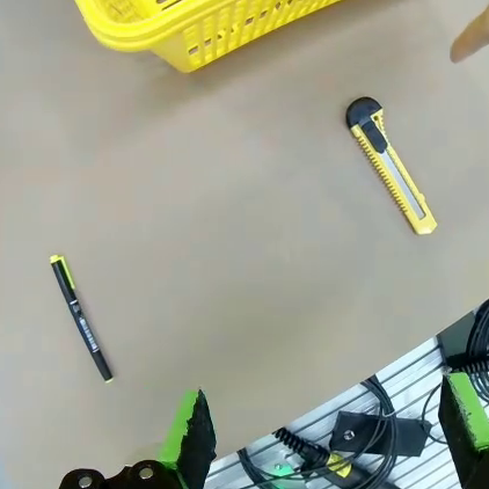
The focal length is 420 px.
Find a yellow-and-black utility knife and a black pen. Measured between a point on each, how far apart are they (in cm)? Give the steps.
Yellow-and-black utility knife: at (392, 181), depth ≈ 38.5 cm
Black pen: at (81, 318), depth ≈ 36.4 cm
Offset across the image ≈ 32.4 cm
Depth offset = 38.5 - 36.4 = 2.1 cm
Total distance = sqrt(offset across the image^2 + depth offset^2) = sqrt(32.4^2 + 2.1^2) = 32.5 cm
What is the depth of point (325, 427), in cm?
57.6
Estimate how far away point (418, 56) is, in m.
0.380
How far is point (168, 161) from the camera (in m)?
0.362
